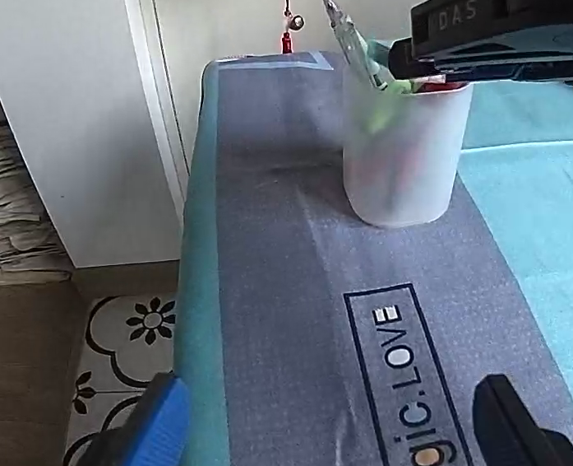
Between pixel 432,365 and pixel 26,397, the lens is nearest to pixel 432,365.
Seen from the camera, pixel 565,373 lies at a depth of 220 millimetres.
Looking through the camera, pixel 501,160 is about 345 millimetres away.
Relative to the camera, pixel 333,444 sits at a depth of 207 millimetres.
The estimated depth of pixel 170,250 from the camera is 894 millimetres.
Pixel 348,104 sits 269 millimetres from the camera.
